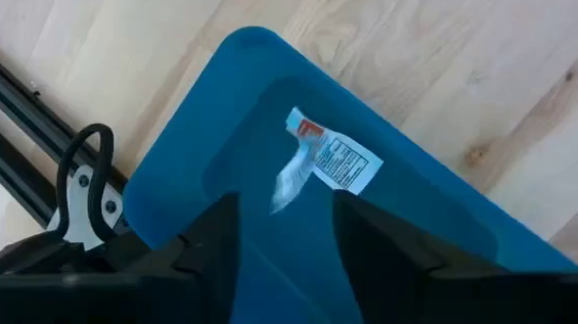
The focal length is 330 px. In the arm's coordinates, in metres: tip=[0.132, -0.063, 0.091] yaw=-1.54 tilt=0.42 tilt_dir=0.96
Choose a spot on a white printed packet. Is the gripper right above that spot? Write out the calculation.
White printed packet: pixel (330, 156)
Spot straight below the gripper: (326, 157)
Error right in the picture ≈ 0.002 m
Error up in the picture ≈ 0.001 m
Picture right, in the arm's axes = (cos(yaw), sin(yaw)) = (cos(-1.54), sin(-1.54)) = (0.031, -1.000)
Picture up, in the arm's axes = (-sin(yaw), cos(yaw)) = (1.000, 0.031)
Move = error right · picture right + error up · picture up = 0.002 · (0.031, -1.000) + 0.001 · (1.000, 0.031) = (0.001, -0.002) m
Goal = tip + move = (0.132, -0.063) + (0.001, -0.002) = (0.133, -0.065) m
Distance to move = √(0.001² + (-0.002)²) = 0.002 m
Lined up (within 0.02 m)? 0.002 < 0.02, so yes
